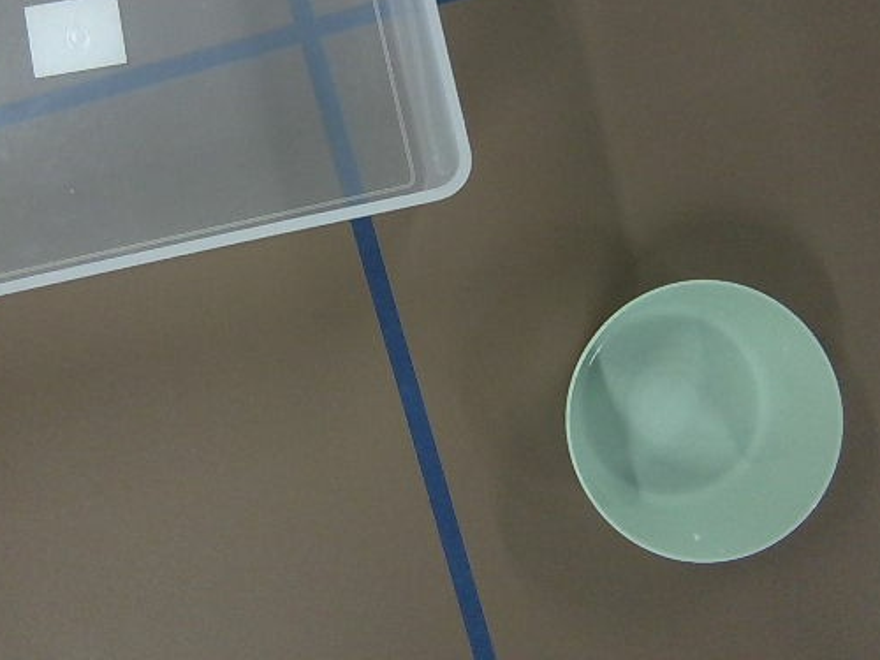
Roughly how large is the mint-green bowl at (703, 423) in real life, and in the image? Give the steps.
Actual size ≈ 12.4 cm
Opposite edges: (607, 519), (801, 325)
Size in pixels = √((801 − 607)² + (519 − 325)²) = 274 px
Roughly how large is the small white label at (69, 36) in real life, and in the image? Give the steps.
Actual size ≈ 4.5 cm
Opposite edges: (30, 43), (122, 27)
Size in pixels = √((122 − 30)² + (43 − 27)²) = 93 px
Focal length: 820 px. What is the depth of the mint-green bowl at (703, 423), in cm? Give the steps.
Depth = focal length × actual size / size in pixels = 820 × 12.4 / 274 = 37.1 cm
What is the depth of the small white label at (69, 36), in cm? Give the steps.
Depth = focal length × actual size / size in pixels = 820 × 4.5 / 93 = 39.7 cm
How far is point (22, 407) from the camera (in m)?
0.389
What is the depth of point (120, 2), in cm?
39.6
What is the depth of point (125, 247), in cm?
39.2
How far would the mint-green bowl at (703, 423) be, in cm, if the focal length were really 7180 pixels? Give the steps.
Depth = focal length × actual size / size in pixels = 7180 × 12.4 / 274 = 324.9 cm
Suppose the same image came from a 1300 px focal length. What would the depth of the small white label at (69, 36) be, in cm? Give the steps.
Depth = focal length × actual size / size in pixels = 1300 × 4.5 / 93 = 62.9 cm
